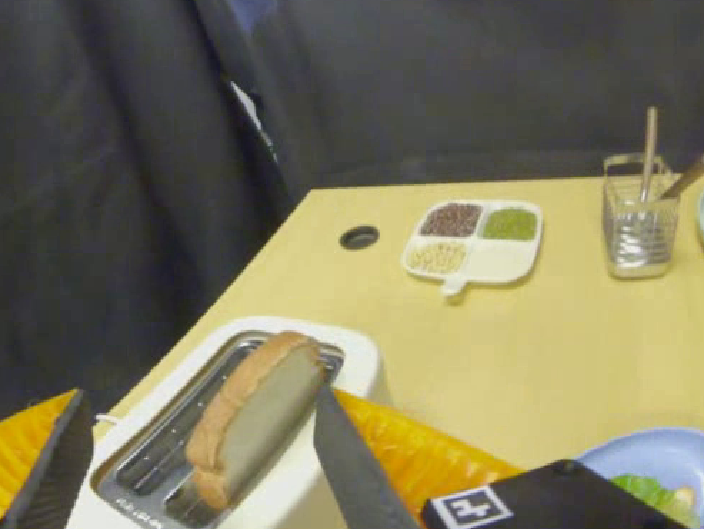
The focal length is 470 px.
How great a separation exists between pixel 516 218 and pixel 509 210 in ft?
0.076

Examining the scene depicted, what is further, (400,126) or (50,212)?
(400,126)

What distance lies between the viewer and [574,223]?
57.1cm

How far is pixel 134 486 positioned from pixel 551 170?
31.38 inches

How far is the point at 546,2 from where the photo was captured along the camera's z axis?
22.95 inches

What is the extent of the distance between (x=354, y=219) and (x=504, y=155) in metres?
0.316

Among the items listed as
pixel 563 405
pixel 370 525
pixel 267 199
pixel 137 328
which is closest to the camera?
pixel 370 525

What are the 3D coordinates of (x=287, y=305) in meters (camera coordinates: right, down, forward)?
(-0.077, 0.058, 0.575)

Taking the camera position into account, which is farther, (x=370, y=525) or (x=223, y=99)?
(x=223, y=99)

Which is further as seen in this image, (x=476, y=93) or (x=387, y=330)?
(x=476, y=93)

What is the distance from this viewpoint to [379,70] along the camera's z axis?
0.768 meters

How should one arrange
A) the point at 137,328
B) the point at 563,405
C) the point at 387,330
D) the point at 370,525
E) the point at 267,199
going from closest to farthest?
1. the point at 370,525
2. the point at 563,405
3. the point at 387,330
4. the point at 137,328
5. the point at 267,199

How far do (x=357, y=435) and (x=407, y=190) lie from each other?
0.680m

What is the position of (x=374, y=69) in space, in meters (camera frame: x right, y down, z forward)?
(0.059, -0.388, 0.769)

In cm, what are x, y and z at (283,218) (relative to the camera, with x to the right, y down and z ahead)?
(-14.2, -11.1, 97.0)

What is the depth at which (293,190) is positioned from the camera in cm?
95.0

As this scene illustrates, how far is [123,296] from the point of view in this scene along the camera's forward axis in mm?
682

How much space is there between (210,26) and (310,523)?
2.925ft

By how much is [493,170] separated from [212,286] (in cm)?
57.8

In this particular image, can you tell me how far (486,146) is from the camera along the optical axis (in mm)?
798

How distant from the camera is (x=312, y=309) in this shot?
0.557 metres

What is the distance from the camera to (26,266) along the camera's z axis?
0.542 metres

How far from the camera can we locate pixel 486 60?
0.693 metres
